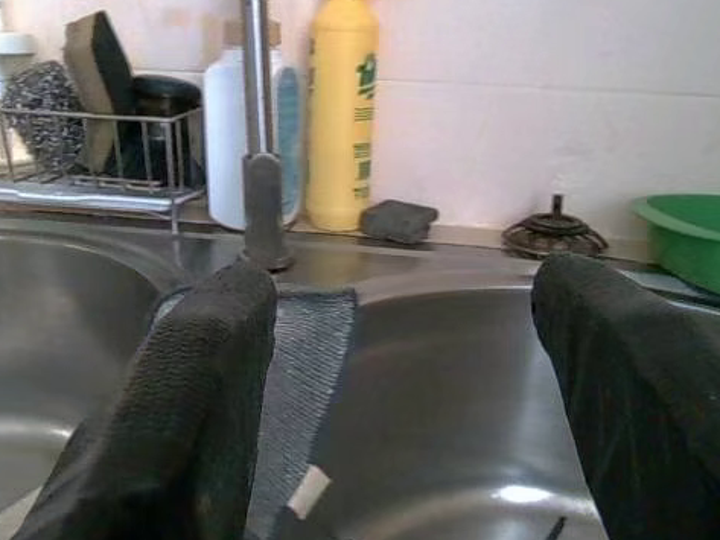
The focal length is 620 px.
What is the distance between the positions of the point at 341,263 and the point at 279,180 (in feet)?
0.285

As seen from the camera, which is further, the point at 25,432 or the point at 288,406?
the point at 25,432

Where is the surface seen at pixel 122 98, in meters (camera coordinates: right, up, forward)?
(-0.172, 0.125, 0.442)

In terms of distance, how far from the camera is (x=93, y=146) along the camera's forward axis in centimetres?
46.3

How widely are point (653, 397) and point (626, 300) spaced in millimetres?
19

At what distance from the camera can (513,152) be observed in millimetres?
493

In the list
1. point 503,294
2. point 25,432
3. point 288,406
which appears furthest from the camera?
point 25,432

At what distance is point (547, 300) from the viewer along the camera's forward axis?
0.316 feet

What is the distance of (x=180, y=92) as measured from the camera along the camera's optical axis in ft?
1.554

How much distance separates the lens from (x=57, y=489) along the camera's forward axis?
5.6 centimetres

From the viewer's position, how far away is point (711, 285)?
0.400 m

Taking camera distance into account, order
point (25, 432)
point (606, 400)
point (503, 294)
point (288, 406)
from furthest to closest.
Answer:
1. point (25, 432)
2. point (503, 294)
3. point (288, 406)
4. point (606, 400)

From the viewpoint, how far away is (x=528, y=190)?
0.502 m

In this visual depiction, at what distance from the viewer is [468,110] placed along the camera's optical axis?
0.486 m

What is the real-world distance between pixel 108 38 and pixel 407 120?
232 millimetres

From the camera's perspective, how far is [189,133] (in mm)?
471

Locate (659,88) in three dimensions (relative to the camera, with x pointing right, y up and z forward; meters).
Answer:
(0.228, 0.138, 0.465)

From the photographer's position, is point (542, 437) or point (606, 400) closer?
point (606, 400)

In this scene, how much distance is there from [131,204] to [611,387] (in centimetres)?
44.7

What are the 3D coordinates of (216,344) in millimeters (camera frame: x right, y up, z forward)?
(-16, -8, 69)

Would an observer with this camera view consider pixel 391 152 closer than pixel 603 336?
No

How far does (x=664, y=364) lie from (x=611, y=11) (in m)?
0.461

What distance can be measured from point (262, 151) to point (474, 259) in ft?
0.566
